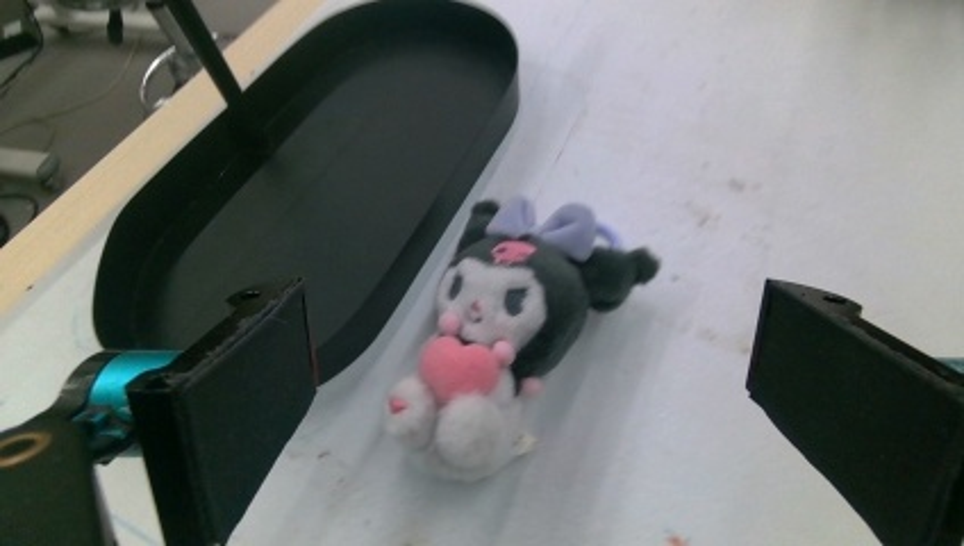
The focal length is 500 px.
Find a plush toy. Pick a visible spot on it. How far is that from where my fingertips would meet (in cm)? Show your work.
Where the fingertips would meet: pixel (524, 305), depth ≈ 11.4 cm
Plush toy: pixel (533, 274), depth ≈ 19.2 cm
Ahead = object depth - fingertip depth = 19.2 - 11.4 = 7.8 cm
Right of the fingertips ≈ 1.0 cm
Down from the fingertips ≈ -0.7 cm
Distance = √(ahead² + right² + down²) = √(7.8² + 1.0² + (-0.7)²) = 7.9 cm
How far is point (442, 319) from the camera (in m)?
0.197
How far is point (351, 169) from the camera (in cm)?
30.3
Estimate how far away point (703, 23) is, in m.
0.349
